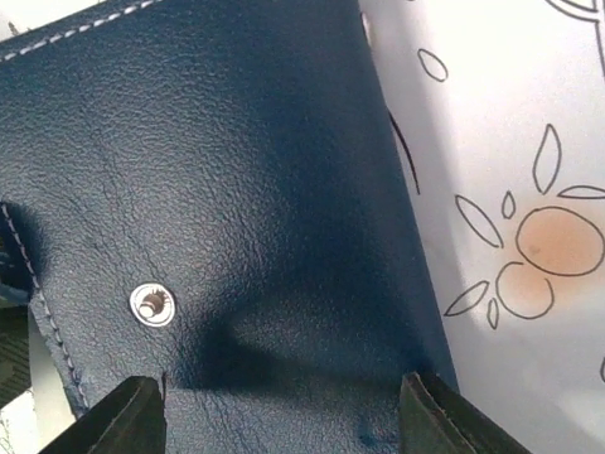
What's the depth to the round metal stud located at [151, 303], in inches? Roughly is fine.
4
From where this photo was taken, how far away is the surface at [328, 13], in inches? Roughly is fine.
3
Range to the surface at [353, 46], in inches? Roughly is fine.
3
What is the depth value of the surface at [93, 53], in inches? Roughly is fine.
3
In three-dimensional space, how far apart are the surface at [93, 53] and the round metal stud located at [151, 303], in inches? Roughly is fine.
2
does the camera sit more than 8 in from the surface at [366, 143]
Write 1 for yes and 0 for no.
0
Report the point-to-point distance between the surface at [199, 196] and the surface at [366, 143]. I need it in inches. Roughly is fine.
1
